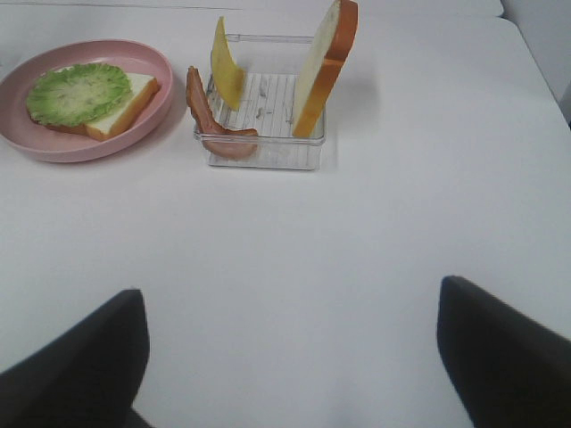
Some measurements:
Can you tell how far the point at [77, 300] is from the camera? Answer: 0.382 m
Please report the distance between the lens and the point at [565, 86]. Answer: 0.526 m
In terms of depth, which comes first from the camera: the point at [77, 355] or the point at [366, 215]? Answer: the point at [77, 355]
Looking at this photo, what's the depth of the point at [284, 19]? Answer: 0.670 m
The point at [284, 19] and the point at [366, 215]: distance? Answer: 0.377 m
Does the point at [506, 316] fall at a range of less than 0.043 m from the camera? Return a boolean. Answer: false
